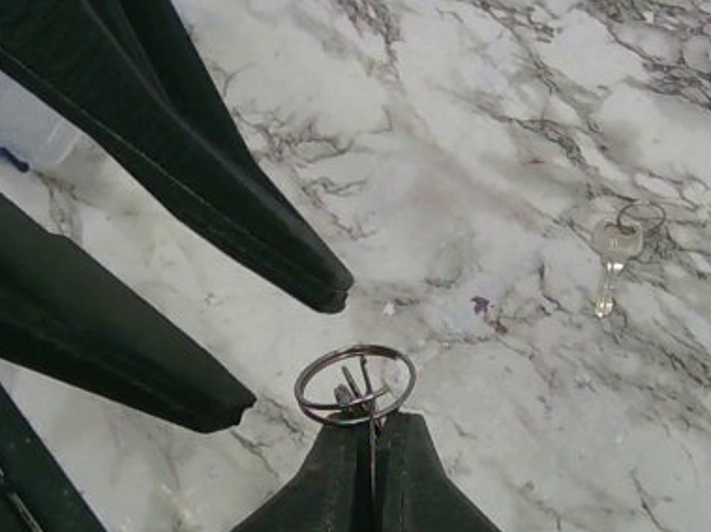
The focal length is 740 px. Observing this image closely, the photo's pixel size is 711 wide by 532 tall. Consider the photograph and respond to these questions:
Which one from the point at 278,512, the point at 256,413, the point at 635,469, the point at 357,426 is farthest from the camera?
the point at 256,413

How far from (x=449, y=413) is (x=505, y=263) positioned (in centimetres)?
8.2

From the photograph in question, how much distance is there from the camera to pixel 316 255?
0.116m

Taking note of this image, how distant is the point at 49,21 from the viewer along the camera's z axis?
0.307ft

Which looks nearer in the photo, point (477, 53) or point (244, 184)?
point (244, 184)

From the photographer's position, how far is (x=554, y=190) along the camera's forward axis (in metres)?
0.381

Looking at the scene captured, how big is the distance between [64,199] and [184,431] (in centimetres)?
16.9

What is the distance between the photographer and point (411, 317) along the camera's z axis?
369mm

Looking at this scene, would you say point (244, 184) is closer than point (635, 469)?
Yes

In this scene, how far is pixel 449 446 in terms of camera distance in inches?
13.24

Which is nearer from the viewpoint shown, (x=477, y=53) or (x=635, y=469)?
(x=635, y=469)

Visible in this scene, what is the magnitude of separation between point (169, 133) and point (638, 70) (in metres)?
0.360

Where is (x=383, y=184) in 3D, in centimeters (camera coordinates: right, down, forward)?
(1.6, -4.4, 40.6)

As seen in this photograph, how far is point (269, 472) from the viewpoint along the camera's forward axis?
35.1 centimetres

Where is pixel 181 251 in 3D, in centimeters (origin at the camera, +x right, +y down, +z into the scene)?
(-9.6, -0.7, 41.7)

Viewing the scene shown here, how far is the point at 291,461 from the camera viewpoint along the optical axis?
1.152 ft

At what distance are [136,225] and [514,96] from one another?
225 millimetres

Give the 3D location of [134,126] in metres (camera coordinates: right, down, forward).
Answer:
(-0.029, -0.018, 0.101)

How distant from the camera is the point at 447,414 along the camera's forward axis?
343 millimetres

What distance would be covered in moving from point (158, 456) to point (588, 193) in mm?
255

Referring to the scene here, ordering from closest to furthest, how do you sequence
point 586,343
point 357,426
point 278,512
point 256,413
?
1. point 278,512
2. point 357,426
3. point 586,343
4. point 256,413

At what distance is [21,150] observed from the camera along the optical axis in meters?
0.422

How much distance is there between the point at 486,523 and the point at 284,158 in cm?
35.9
